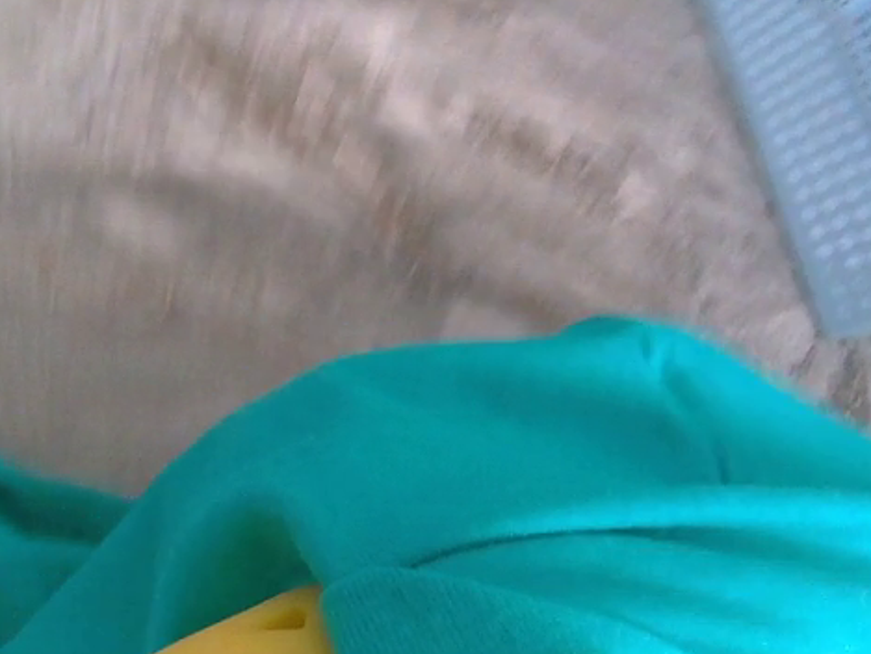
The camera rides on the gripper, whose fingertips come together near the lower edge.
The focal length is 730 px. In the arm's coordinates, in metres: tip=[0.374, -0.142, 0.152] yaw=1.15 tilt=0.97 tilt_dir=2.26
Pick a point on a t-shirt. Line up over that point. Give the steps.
T-shirt: pixel (524, 524)
Where the gripper would land: (357, 630)
Offset right in the image ~ 0.021 m
Offset up in the image ~ 0.014 m
Image right, in the arm's axes = (cos(yaw), sin(yaw)) = (cos(1.15), sin(1.15)) = (0.408, 0.913)
Image up, in the arm's axes = (-sin(yaw), cos(yaw)) = (-0.913, 0.408)
Move = offset right * image right + offset up * image up = 0.021 * (0.408, 0.913) + 0.014 * (-0.913, 0.408) = (-0.004, 0.025) m
New position = tip + move = (0.374, -0.142) + (-0.004, 0.025) = (0.370, -0.117) m
Distance to move = sqrt((-0.004)**2 + 0.025**2) = 0.025 m
Already lined up (within 0.02 m)? 0.025 >= 0.02, so no
